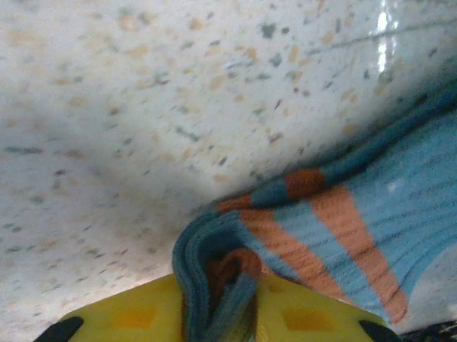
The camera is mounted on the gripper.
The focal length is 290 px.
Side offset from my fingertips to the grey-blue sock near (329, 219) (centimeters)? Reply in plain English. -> The horizontal offset in the image from the tool tip to the grey-blue sock near (329, 219) is 3.1 cm to the right.
